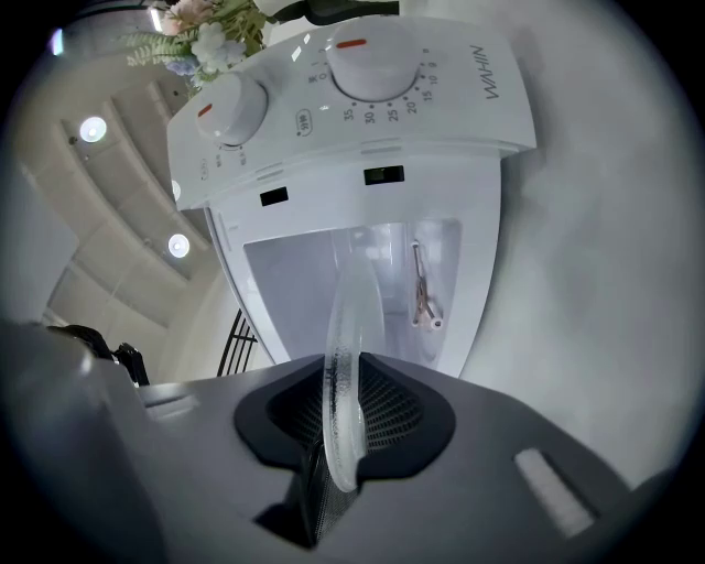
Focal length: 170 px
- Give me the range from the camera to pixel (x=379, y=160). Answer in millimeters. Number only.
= 88
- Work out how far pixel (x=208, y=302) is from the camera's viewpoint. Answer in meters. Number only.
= 3.041
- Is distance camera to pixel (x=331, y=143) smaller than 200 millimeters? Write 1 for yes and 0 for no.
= 1
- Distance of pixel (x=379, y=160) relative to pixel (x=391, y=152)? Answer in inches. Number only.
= 0.3
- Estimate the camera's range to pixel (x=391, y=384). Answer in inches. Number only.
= 2.9
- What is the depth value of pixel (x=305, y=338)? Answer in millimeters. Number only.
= 223
